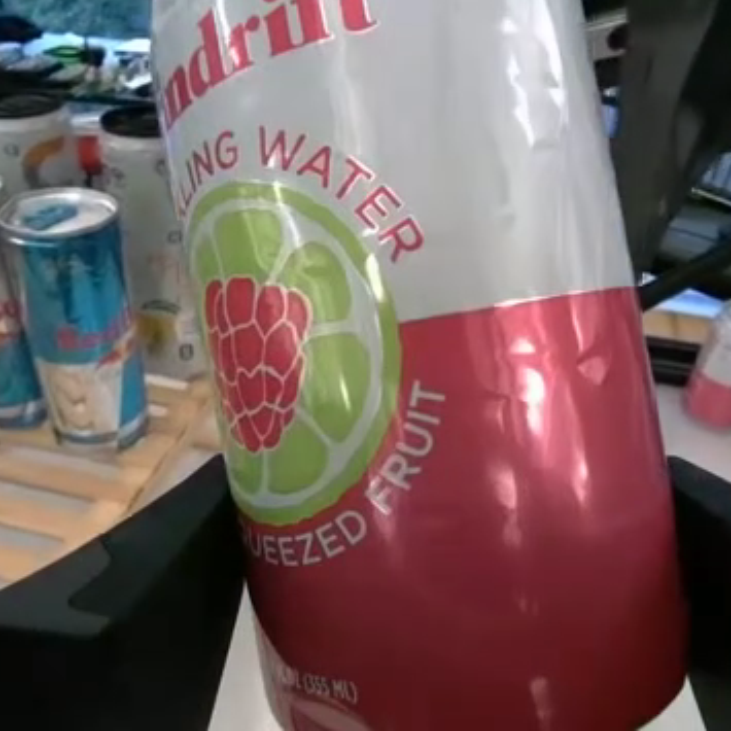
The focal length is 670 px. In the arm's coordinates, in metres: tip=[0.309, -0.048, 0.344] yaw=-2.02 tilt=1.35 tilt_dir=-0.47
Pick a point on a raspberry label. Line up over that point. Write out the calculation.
Raspberry label: pixel (301, 326)
Spot straight below the gripper: (429, 483)
Gap right in the image ≈ -0.020 m
Gap up in the image ≈ -0.018 m (measured parallel to the ground, though from here the point appears above the landing spot)
Image right, in the arm's axes = (cos(yaw), sin(yaw)) = (cos(-2.02), sin(-2.02)) = (-0.434, -0.901)
Image up, in the arm's axes = (-sin(yaw), cos(yaw)) = (0.901, -0.434)
Move = gap right × image right + gap up × image up = -0.020 × (-0.434, -0.901) + (-0.018) × (0.901, -0.434) = (-0.008, 0.026) m
Target = tip + move = (0.309, -0.048) + (-0.008, 0.026) = (0.301, -0.022) m
Distance to move = √((-0.008)² + 0.026²) = 0.027 m
Lined up before the move (within 0.02 m)? 0.027 ≥ 0.02, so no
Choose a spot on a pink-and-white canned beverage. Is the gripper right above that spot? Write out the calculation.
Pink-and-white canned beverage: pixel (396, 204)
Spot straight below the gripper: (429, 483)
Gap right in the image ≈ -0.011 m
Gap up in the image ≈ -0.013 m (measured parallel to the ground, though from here the point appears above the landing spot)
Image right, in the arm's axes = (cos(yaw), sin(yaw)) = (cos(-2.02), sin(-2.02)) = (-0.434, -0.901)
Image up, in the arm's axes = (-sin(yaw), cos(yaw)) = (0.901, -0.434)
Move = gap right × image right + gap up × image up = -0.011 × (-0.434, -0.901) + (-0.013) × (0.901, -0.434) = (-0.007, 0.016) m
Target = tip + move = (0.309, -0.048) + (-0.007, 0.016) = (0.302, -0.032) m
Distance to move = √((-0.007)² + 0.016²) = 0.017 m
Lined up (within 0.02 m)? 0.017 < 0.02, so yes
